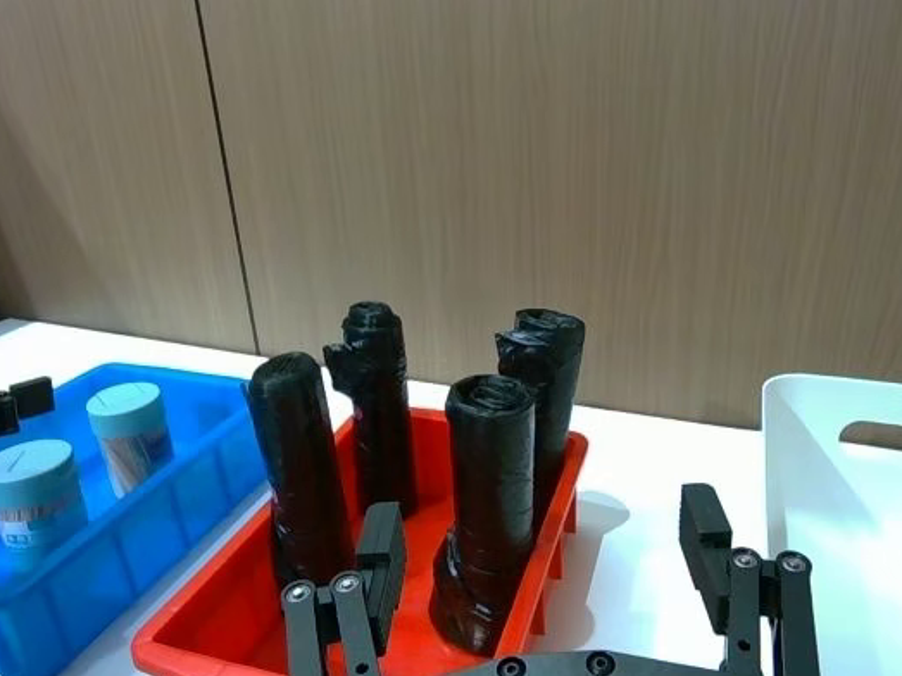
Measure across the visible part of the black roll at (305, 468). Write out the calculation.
True size ≈ 3.7 cm
Edge pixels: (267, 475), (335, 463)
Apparent size = √((335 - 267)² + (475 - 463)²) = 69 px
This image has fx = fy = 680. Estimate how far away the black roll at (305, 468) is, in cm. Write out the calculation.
Depth = focal length × true size / apparent size = 680 × 3.7 / 69 = 36.5 cm
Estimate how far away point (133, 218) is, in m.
0.750
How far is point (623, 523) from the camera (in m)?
0.501
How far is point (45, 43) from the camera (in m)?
0.702
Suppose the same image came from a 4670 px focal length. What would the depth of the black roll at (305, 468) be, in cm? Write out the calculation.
Depth = focal length × true size / apparent size = 4670 × 3.7 / 69 = 250.4 cm
